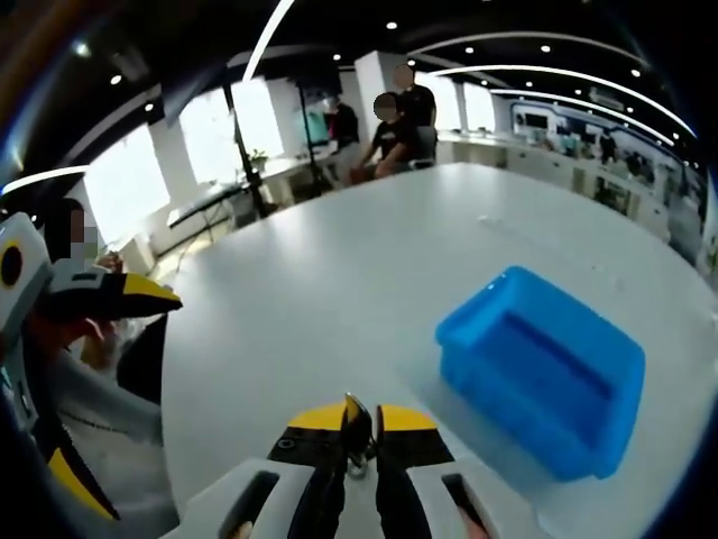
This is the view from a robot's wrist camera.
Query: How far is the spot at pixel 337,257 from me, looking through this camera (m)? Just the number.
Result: 0.363
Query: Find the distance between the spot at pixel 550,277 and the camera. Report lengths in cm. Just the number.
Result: 24.7
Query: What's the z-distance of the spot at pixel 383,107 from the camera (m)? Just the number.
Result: 1.528
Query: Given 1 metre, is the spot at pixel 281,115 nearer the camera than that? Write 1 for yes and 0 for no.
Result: 0
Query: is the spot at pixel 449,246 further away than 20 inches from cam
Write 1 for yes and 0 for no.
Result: 0
